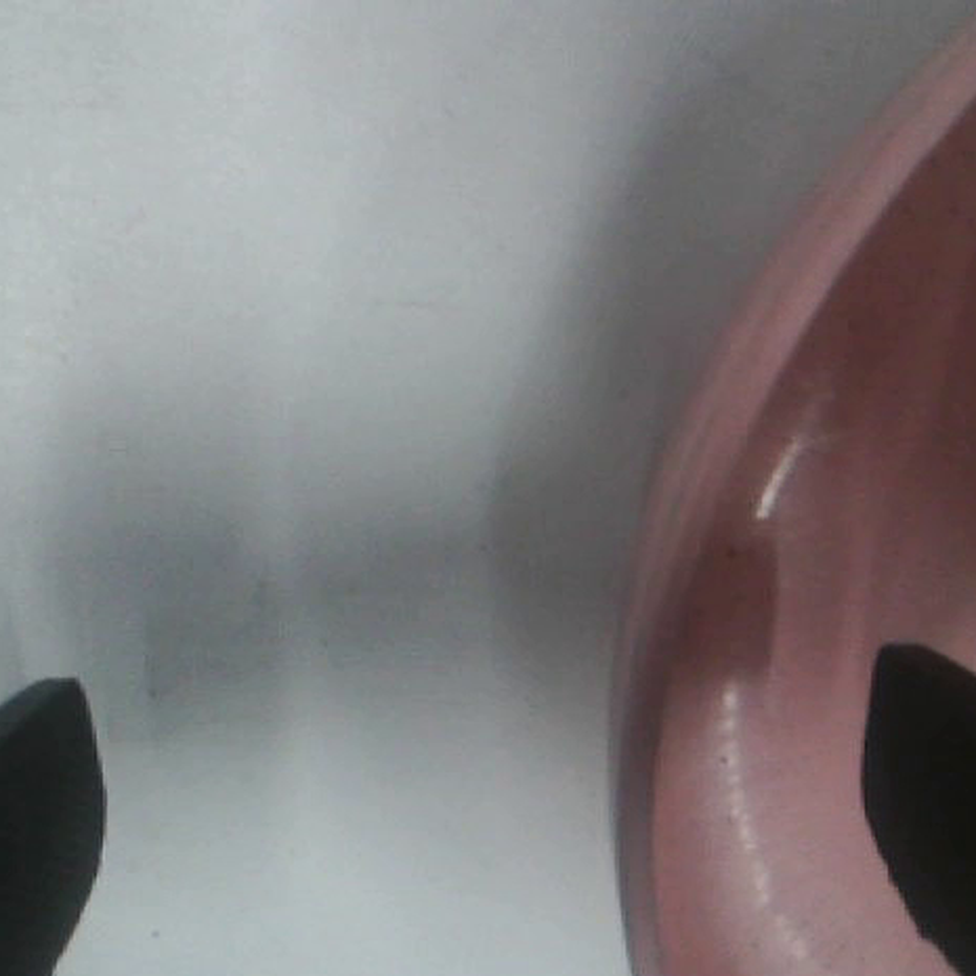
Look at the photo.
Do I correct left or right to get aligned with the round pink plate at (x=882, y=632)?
Right
